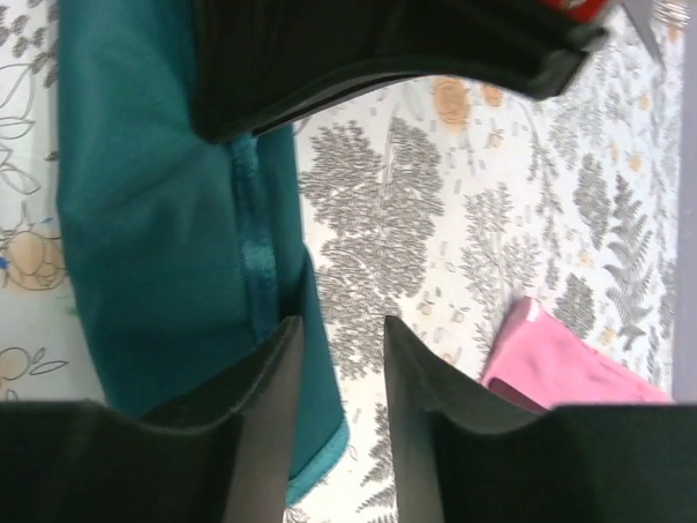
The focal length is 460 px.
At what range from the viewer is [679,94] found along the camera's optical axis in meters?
0.458

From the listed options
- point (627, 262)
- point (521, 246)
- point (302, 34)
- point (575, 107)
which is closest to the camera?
point (302, 34)

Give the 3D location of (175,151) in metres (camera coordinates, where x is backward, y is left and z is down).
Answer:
(-0.158, 0.060, -0.038)

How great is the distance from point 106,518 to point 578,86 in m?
0.388

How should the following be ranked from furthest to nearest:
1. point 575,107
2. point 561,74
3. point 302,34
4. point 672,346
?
point 672,346 → point 575,107 → point 302,34 → point 561,74

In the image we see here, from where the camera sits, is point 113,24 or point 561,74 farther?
point 113,24

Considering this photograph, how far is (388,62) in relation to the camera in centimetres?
10.6

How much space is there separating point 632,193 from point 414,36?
38.0cm

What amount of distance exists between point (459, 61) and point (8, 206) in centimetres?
13.6

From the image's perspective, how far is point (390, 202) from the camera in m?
0.228

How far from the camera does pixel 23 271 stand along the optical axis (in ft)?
0.456

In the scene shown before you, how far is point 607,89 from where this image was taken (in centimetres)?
36.5

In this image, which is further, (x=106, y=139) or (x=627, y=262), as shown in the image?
(x=627, y=262)

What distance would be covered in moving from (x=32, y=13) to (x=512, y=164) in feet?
0.830

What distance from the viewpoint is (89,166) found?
0.144m

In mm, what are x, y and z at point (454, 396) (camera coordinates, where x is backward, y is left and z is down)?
(-81, -19, 24)

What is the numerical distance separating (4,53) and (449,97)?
20.0 cm

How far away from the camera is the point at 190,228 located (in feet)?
0.529

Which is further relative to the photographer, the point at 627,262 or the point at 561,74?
the point at 627,262

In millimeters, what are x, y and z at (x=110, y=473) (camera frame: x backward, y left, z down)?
(-33, 18, 16)

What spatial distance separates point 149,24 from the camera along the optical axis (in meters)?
0.152

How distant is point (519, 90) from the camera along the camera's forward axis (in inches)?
3.52

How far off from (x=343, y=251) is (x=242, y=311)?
0.060 metres
